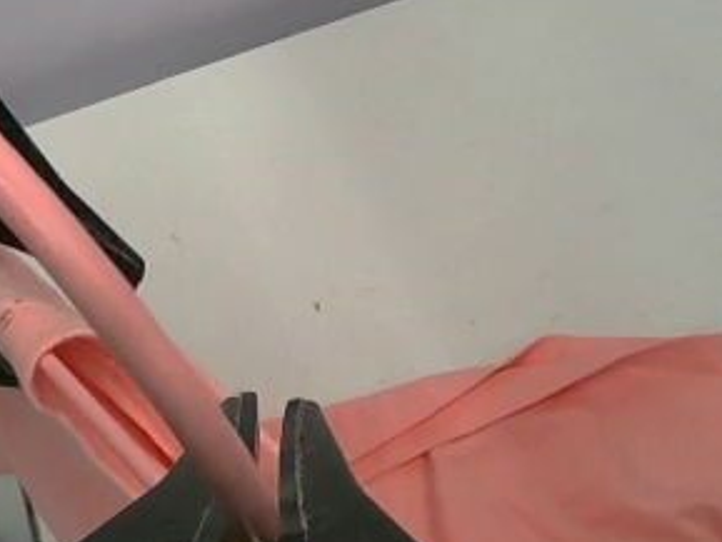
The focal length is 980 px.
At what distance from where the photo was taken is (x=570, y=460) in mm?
564

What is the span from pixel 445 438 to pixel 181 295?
20.8 cm

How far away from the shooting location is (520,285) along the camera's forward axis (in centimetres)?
64.2

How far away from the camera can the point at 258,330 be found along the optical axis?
640 millimetres

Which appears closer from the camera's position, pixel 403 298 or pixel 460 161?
pixel 403 298

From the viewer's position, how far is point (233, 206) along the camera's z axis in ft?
2.300

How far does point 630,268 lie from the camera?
2.114 ft

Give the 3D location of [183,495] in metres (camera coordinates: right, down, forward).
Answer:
(-0.019, 0.024, 0.101)

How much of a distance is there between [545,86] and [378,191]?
0.510 ft

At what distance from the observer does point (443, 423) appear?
58.3 centimetres

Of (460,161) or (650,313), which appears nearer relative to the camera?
(650,313)

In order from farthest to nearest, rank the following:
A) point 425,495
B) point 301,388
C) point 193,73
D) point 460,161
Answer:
1. point 193,73
2. point 460,161
3. point 301,388
4. point 425,495

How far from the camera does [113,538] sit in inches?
3.49

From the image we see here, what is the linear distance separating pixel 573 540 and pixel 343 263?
237 millimetres

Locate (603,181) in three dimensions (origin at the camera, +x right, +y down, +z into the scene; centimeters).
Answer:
(16.7, -6.1, 68.7)

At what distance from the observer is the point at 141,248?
2.252 feet

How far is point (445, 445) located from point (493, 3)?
0.388 metres

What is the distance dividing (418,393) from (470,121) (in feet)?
0.755

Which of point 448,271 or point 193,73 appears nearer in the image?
point 448,271

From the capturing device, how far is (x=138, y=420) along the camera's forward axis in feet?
0.656

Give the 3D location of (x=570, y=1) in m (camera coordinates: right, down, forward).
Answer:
(0.165, -0.212, 0.789)

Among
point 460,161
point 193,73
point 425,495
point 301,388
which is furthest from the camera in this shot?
point 193,73

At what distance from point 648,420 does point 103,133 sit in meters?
0.450
